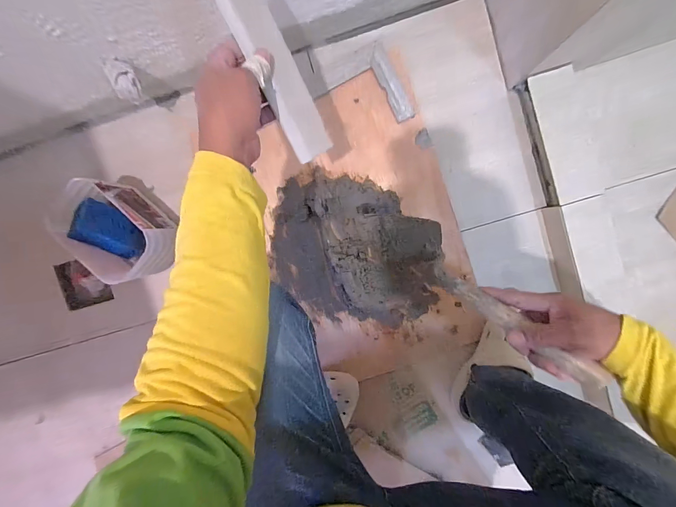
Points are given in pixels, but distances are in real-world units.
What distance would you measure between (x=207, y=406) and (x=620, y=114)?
0.834 meters

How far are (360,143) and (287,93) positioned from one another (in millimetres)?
255

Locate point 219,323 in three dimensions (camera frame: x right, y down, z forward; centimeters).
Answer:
(-9.7, 5.7, 25.5)

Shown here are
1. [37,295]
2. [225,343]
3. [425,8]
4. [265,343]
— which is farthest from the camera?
[37,295]

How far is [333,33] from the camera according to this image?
2.000ft

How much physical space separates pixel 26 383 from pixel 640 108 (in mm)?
1428

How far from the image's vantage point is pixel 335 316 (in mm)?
620

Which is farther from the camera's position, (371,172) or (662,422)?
(371,172)

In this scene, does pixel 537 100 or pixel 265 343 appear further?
pixel 537 100

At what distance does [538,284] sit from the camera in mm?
624

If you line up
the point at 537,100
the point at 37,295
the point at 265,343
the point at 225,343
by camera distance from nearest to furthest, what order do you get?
the point at 225,343 → the point at 265,343 → the point at 537,100 → the point at 37,295

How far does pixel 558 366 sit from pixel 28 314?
5.172ft

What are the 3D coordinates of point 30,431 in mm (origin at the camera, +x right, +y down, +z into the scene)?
(-681, 395, 690)

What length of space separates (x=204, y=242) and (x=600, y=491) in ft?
1.248

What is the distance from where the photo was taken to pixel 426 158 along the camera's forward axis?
1.922ft

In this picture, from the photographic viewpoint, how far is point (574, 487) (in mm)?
271

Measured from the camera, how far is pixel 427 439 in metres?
0.645

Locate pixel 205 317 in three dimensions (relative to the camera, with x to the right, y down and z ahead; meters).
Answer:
(-0.106, 0.052, 0.250)

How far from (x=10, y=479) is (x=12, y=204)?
824 millimetres

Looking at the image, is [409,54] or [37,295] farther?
[37,295]

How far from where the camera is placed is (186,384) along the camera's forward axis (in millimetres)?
240

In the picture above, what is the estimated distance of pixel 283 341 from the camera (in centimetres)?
33.6

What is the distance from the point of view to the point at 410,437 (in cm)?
64.2
